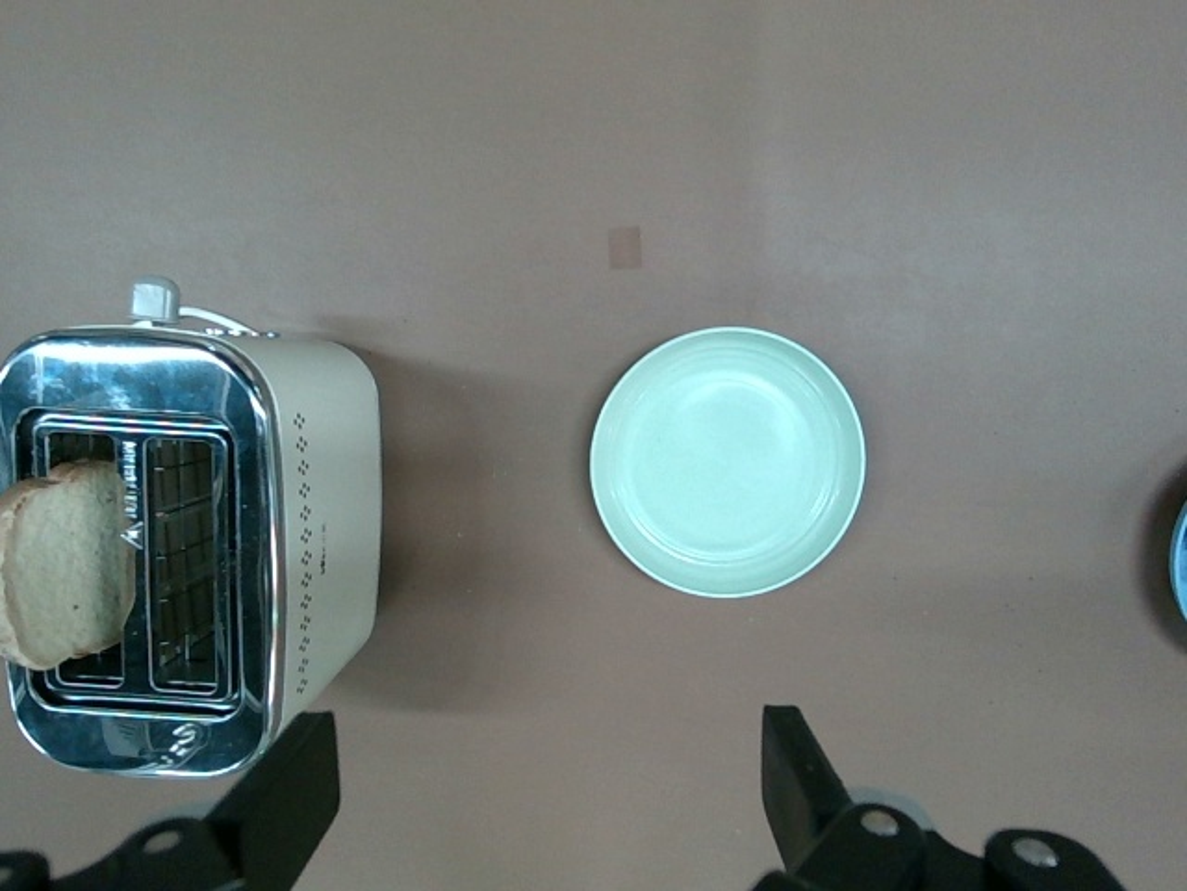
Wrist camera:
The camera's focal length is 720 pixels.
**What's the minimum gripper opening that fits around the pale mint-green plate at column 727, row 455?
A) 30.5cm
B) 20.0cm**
B)

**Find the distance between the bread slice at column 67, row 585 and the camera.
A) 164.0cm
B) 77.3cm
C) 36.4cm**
C)

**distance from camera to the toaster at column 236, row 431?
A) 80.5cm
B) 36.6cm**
B)

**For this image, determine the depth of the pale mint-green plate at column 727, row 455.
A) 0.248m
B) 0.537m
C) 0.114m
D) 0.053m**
B)

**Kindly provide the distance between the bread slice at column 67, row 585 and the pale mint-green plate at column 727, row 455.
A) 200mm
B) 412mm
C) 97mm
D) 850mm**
B)

